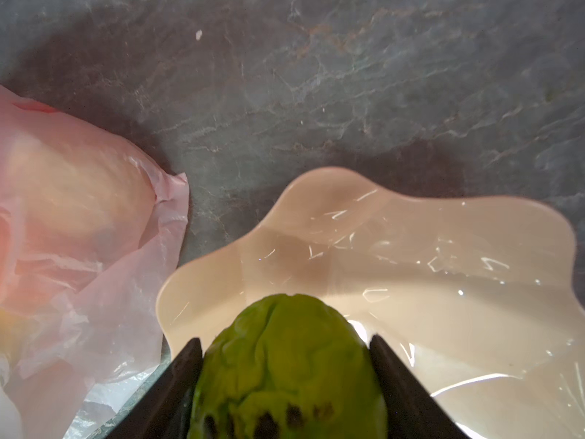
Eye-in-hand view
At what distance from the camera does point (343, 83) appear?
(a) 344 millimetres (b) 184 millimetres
(b) 184 millimetres

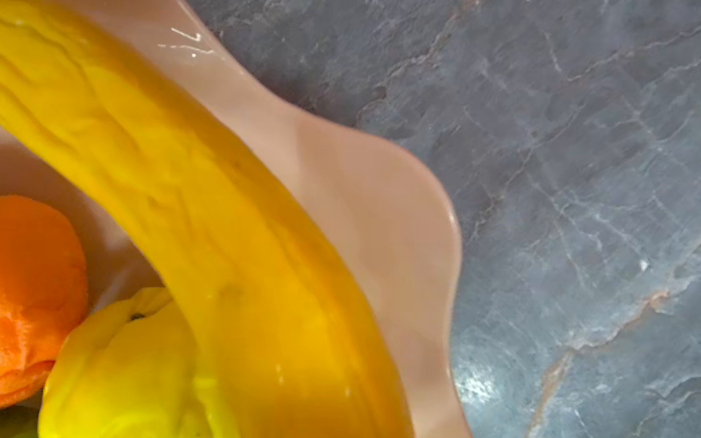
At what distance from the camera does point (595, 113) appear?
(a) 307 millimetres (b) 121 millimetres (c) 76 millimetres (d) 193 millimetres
(d) 193 millimetres

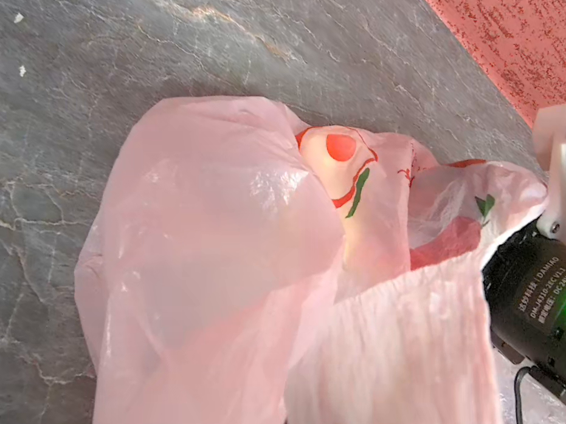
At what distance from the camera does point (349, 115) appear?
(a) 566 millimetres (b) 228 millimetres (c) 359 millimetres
(c) 359 millimetres

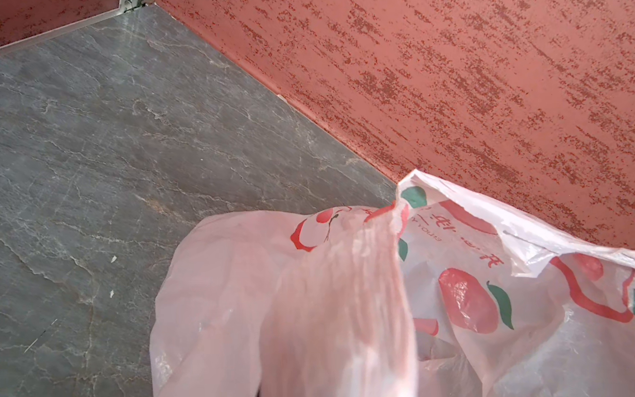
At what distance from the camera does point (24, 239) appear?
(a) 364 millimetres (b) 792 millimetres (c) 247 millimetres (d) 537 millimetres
(c) 247 millimetres

